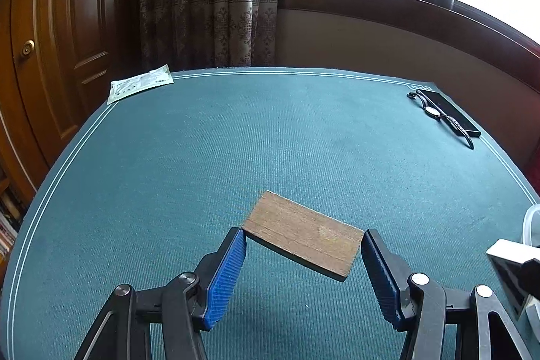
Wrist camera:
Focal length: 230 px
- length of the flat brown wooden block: 6 centimetres
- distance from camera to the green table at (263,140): 27 centimetres
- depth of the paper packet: 36 centimetres
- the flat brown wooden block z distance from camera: 11 centimetres
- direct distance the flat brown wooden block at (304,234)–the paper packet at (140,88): 45 centimetres
